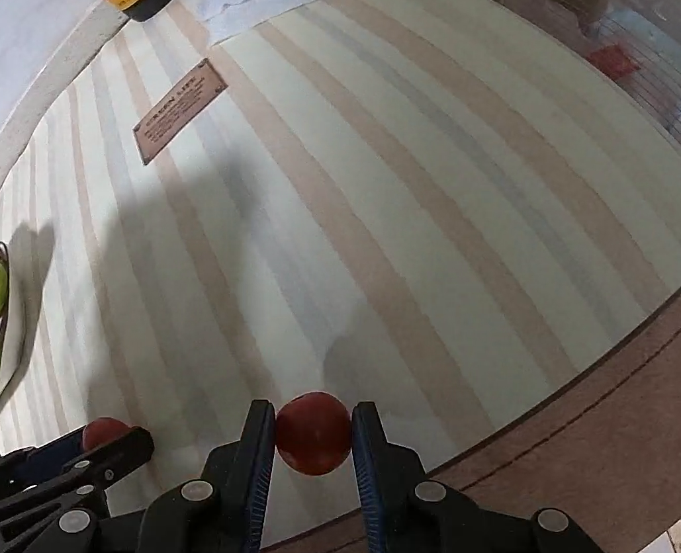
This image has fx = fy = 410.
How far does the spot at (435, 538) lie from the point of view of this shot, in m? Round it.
The spot at (435, 538) sits about 0.06 meters away.
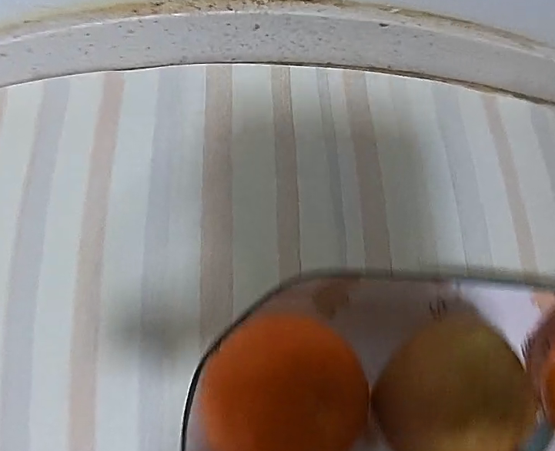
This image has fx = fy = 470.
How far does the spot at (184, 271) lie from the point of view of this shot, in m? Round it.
The spot at (184, 271) sits about 0.23 meters away.
